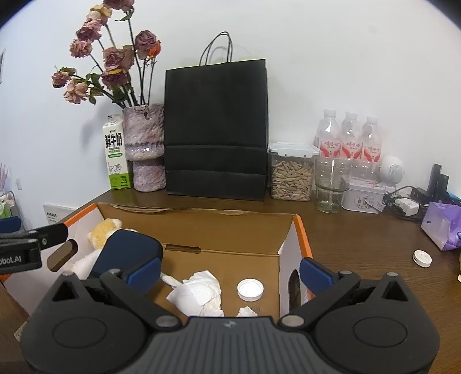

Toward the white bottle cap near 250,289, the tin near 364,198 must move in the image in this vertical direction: down.
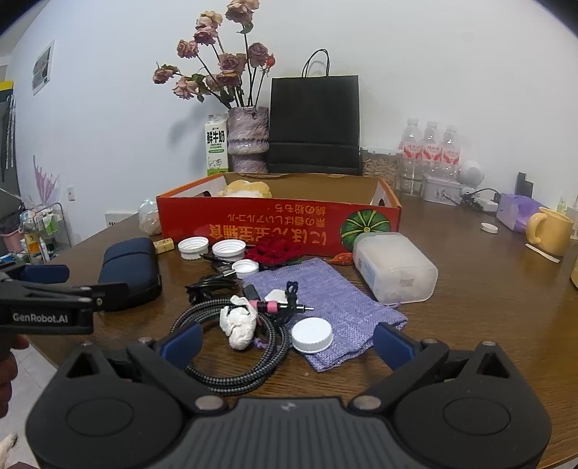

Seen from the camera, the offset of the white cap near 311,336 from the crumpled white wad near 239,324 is 5.2 centimeters to the right, 0.7 centimeters down and 0.4 centimeters back.
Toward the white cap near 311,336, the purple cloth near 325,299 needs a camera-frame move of 1.8 centimeters to the left, 1.8 centimeters down and 6.3 centimeters back.
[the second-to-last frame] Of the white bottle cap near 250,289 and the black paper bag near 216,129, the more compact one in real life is the white bottle cap.
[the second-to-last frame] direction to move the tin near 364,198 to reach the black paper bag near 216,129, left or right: left
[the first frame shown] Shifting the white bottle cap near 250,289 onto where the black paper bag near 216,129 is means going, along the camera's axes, 5.6 centimeters to the left, 27.4 centimeters up and 23.3 centimeters forward.
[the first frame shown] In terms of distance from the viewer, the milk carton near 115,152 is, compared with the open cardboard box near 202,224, farther.
